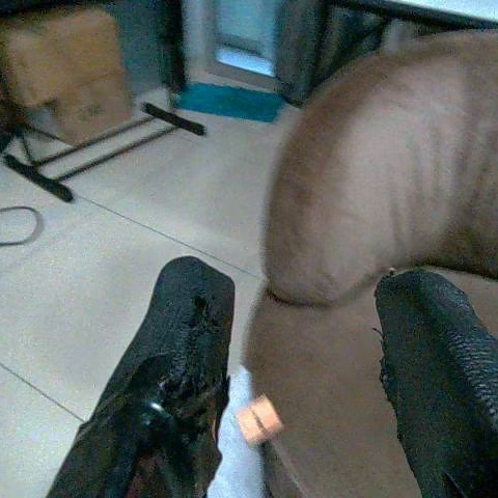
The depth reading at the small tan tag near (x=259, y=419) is 52 cm.
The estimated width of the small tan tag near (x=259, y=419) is 5 cm.
